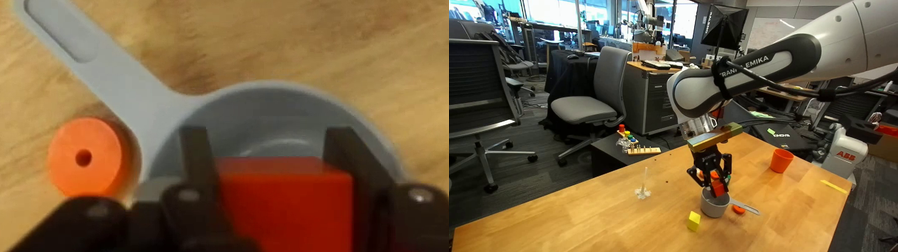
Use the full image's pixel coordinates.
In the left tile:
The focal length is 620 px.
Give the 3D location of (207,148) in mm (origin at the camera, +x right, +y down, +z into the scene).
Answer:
(-4, 5, 150)

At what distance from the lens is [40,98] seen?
280mm

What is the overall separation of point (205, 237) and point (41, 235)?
0.030m

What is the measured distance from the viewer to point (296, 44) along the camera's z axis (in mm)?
259

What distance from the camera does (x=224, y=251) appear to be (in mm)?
102

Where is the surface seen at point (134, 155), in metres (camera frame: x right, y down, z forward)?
(-0.039, 0.013, 0.267)

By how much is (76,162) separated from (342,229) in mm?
140

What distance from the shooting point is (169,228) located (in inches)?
4.59

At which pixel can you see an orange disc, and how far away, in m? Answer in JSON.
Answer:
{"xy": [87, 156], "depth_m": 0.265}

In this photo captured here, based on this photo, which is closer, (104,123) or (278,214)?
(278,214)

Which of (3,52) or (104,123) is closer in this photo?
(104,123)

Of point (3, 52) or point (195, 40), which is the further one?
point (3, 52)

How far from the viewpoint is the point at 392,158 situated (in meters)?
0.191

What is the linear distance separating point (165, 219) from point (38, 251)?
1.02 inches

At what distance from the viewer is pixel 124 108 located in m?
0.209

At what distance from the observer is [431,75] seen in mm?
246

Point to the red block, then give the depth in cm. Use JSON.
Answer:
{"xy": [299, 231], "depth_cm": 15.2}

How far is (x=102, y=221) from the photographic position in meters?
0.116

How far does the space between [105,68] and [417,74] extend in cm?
12.0
